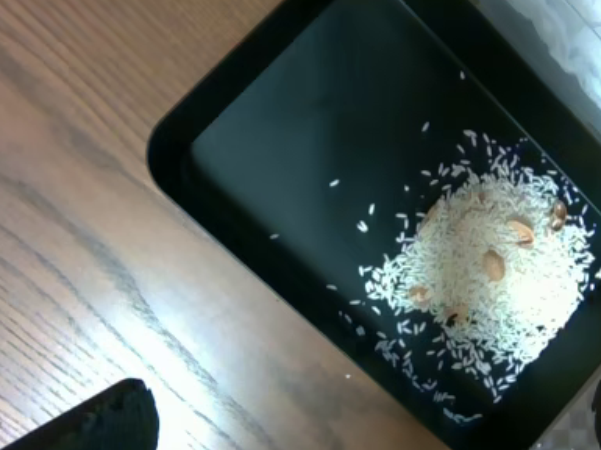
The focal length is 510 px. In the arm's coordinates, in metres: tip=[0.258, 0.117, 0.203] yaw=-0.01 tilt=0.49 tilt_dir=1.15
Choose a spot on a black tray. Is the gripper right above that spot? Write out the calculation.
Black tray: at (376, 58)
Where the gripper would land: (296, 276)
Offset right in the image ≈ 0.048 m
Offset up in the image ≈ 0.131 m
Image right, in the arm's axes = (cos(yaw), sin(yaw)) = (cos(-0.01), sin(-0.01)) = (1.000, -0.010)
Image up, in the arm's axes = (-sin(yaw), cos(yaw)) = (0.010, 1.000)
Move = offset right × image right + offset up × image up = 0.048 × (1.000, -0.010) + 0.131 × (0.010, 1.000) = (0.049, 0.131) m
Target = tip + move = (0.258, 0.117) + (0.049, 0.131) = (0.307, 0.248) m
Length of the move = √(0.049² + 0.131²) = 0.140 m
Lined up (within 0.02 m)? 0.140 ≥ 0.02, so no
